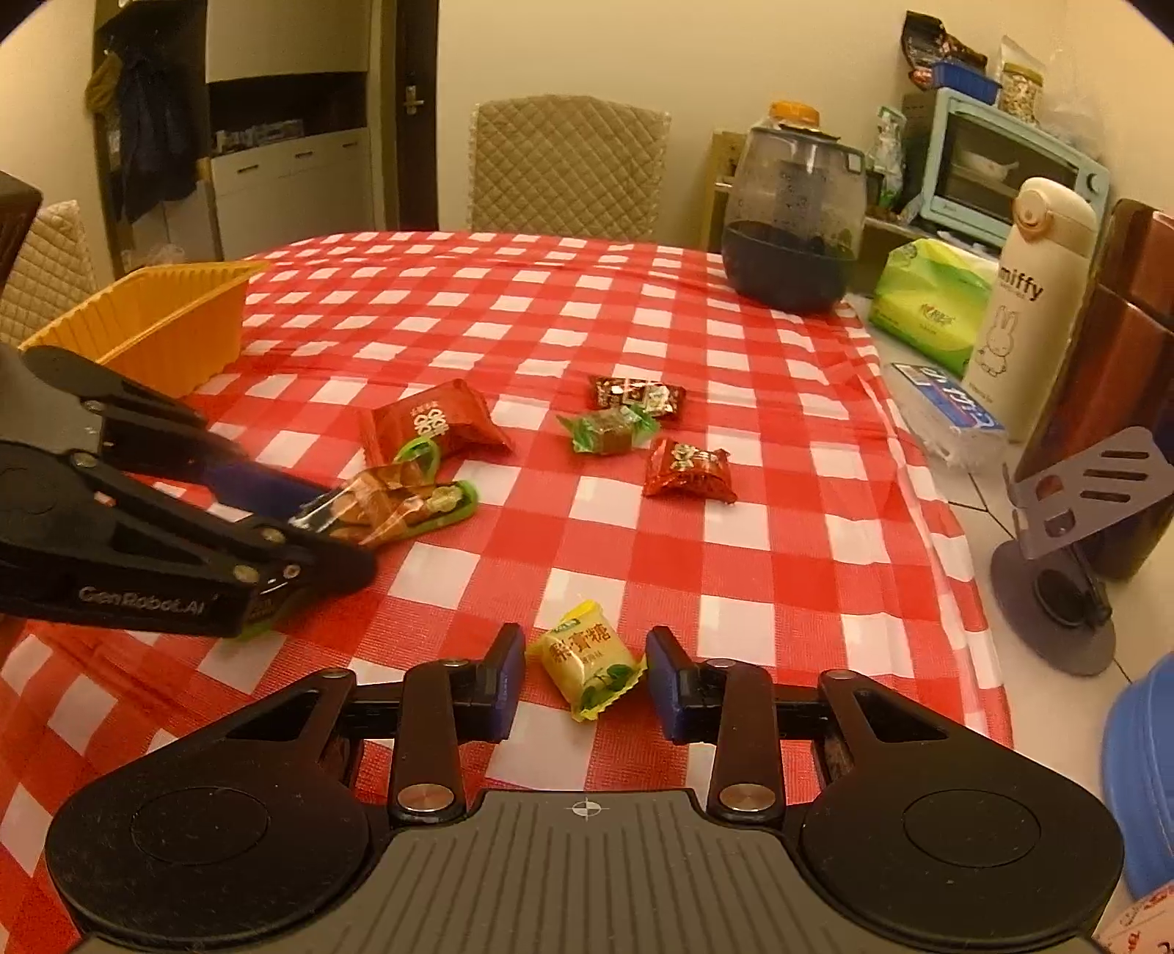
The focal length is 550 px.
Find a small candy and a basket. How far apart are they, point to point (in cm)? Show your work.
Small candy: pixel (617, 428), depth ~ 24.8 cm
Basket: pixel (165, 326), depth ~ 23.4 cm
Difference in the image plane ~ 26.6 cm
Depth difference = 24.8 - 23.4 = 1.4 cm
Total distance = sqrt(difference in the image plane**2 + depth difference**2) = sqrt(26.6**2 + 1.4**2) = 26.6 cm
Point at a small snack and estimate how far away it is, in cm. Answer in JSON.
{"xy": [585, 657], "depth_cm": 14.5}
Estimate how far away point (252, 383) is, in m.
0.301
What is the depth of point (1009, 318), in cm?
26.9
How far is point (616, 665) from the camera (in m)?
0.146
